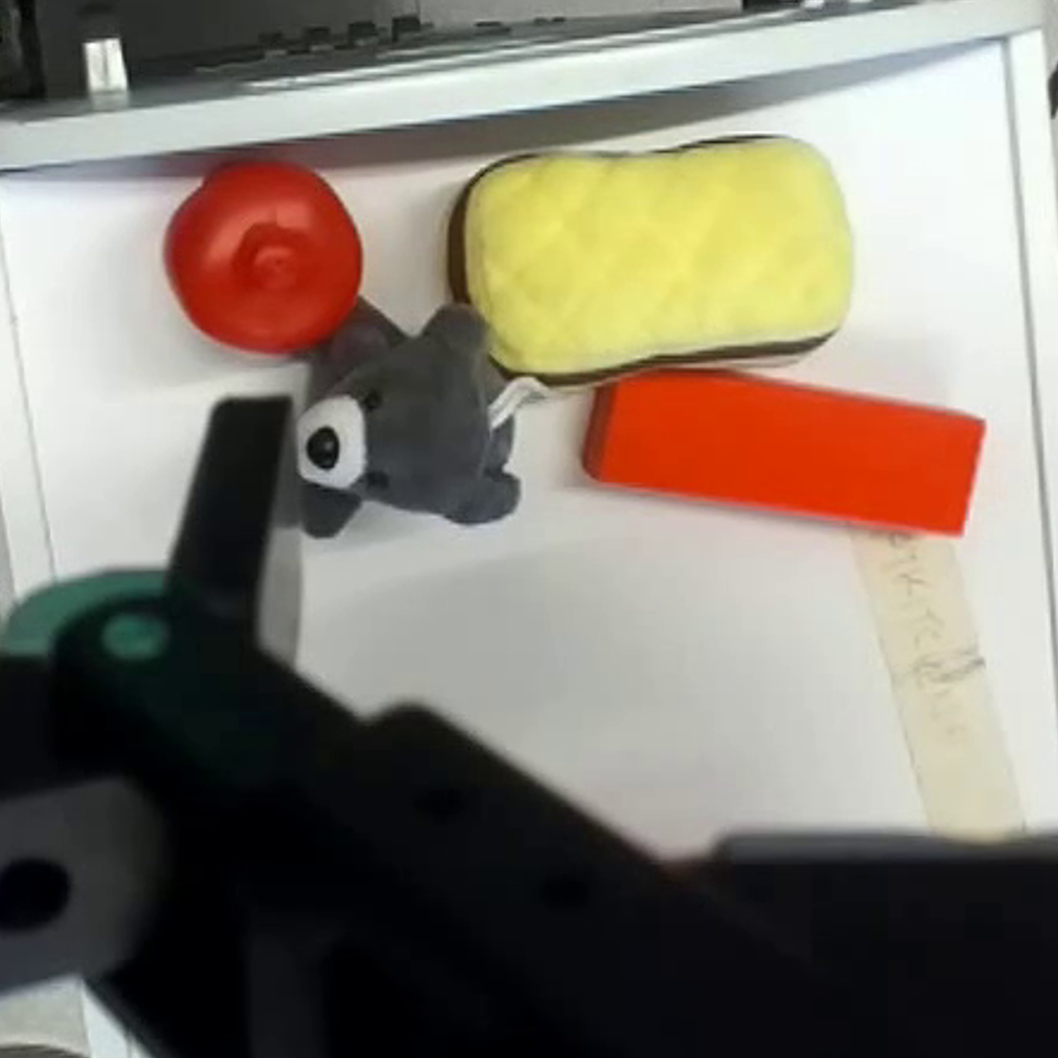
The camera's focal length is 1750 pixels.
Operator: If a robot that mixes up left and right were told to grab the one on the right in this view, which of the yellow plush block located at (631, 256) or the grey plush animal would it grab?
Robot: the grey plush animal
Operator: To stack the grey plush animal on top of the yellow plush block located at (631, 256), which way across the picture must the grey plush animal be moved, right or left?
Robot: right
